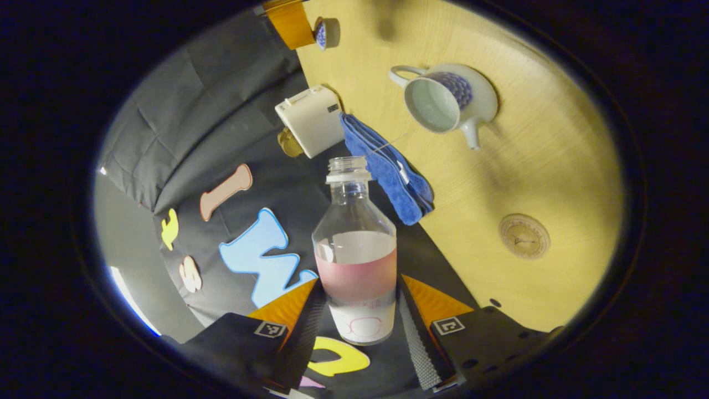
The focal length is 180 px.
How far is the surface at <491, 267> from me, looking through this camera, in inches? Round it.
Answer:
12 in, roughly.
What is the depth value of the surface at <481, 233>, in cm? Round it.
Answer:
Close to 29 cm.
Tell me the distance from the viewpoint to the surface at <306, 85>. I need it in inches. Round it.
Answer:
Approximately 18 in.
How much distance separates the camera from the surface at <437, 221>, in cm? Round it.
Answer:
It's about 43 cm away.
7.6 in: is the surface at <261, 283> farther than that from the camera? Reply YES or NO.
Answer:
YES.
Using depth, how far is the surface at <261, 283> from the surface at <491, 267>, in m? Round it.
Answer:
roughly 0.68 m
